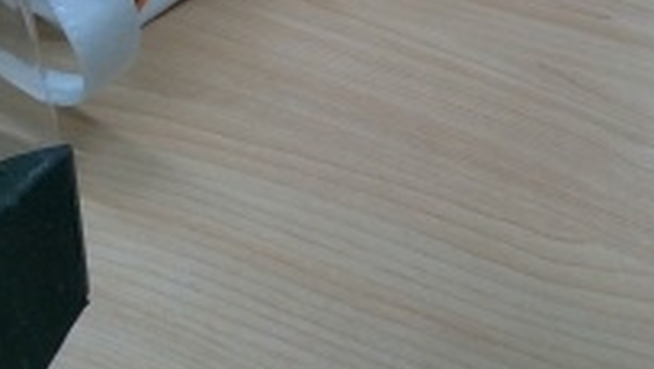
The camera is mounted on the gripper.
Question: Can you measure point <216, 242> to point <549, 139>? (in cm)
Answer: about 13.6 cm

Question: Can you measure point <389, 184> to point <482, 229>? (in cm)
Answer: about 3.6 cm

Question: Can you measure point <607, 20> to point <472, 287>? (in cm)
Answer: about 18.4 cm

Question: At what distance from the camera does point <216, 242> appear? (in cm)
Answer: about 22.8 cm

Question: Tell me if point <389, 184> is nearer to the camera than 20 cm. Yes or no?
Answer: no

Question: the depth at point <549, 139>? (in cm)
Answer: about 27.3 cm

